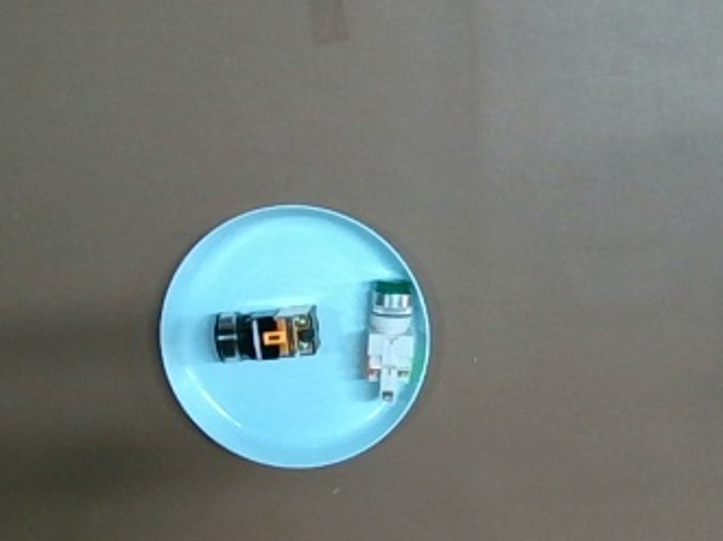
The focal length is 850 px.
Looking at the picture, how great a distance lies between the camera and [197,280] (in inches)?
23.25

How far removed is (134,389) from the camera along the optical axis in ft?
1.992

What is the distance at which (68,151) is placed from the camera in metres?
0.585

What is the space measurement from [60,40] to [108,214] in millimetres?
120

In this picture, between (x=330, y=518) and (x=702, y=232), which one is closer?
(x=702, y=232)

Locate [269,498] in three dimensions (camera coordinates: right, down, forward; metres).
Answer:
(-0.067, 0.167, 0.615)

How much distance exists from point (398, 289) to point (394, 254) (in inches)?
0.94

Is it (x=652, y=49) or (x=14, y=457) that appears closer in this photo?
(x=652, y=49)

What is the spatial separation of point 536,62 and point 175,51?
0.789 ft

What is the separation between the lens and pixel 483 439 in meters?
0.604

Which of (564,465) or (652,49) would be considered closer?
(652,49)

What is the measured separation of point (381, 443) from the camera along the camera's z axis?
1.992ft

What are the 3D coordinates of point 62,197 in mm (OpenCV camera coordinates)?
(-206, -50, 590)

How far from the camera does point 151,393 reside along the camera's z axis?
1.992 ft

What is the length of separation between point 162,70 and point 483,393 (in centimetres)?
31.3

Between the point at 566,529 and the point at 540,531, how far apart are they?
1.9cm

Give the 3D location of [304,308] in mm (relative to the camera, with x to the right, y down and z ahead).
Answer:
(-39, 27, 592)

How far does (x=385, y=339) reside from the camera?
1.841ft

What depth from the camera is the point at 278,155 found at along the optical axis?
581mm

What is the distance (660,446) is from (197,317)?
0.343 metres

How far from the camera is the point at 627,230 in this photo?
0.580m
